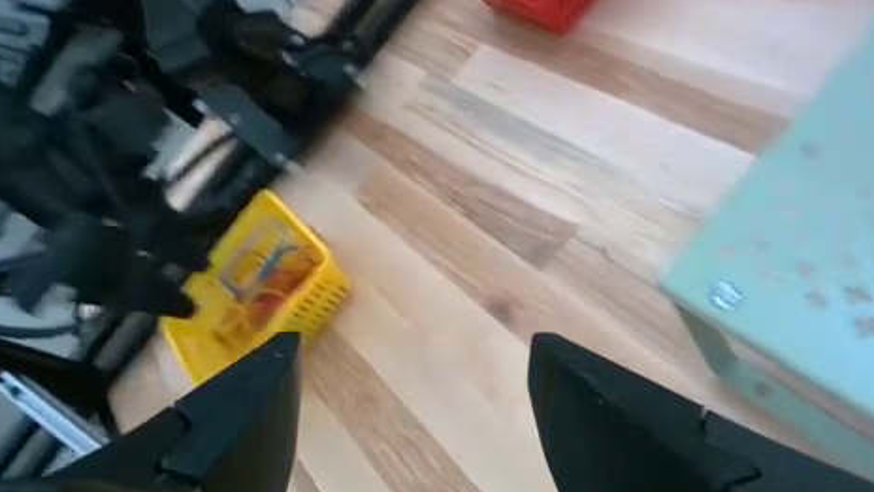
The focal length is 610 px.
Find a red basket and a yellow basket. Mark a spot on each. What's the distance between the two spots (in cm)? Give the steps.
Red basket: pixel (552, 4), depth ≈ 45.0 cm
Yellow basket: pixel (272, 287), depth ≈ 52.9 cm
Gap in the image plane ≈ 30.5 cm
Depth gap = 52.9 - 45.0 = 7.9 cm
Straight-line distance = sqrt(gap in the image plane^2 + depth gap^2) = sqrt(30.5^2 + 7.9^2) = 31.5 cm
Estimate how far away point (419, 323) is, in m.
0.454
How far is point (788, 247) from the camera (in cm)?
21.3
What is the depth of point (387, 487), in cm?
41.5
